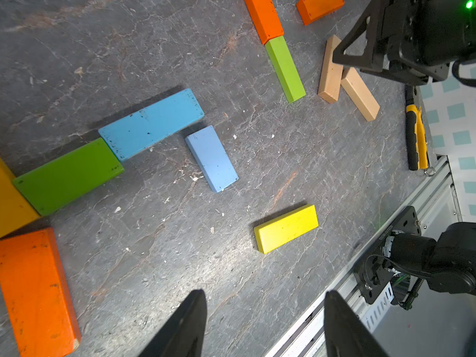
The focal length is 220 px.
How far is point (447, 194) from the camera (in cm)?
52.5
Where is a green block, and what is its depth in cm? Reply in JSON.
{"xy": [68, 177], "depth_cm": 16.3}
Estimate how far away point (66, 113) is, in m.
0.174
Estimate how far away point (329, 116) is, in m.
0.330
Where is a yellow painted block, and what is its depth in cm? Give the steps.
Position in the image: (287, 227)
Edge pixels: (281, 215), (291, 239)
Apparent span = sqrt((291 - 281)^2 + (239 - 215)^2) = 26 px
True span ≈ 3.1 cm
Depth = focal length * true span / apparent span = 220 * 3.1 / 26 = 26.2 cm
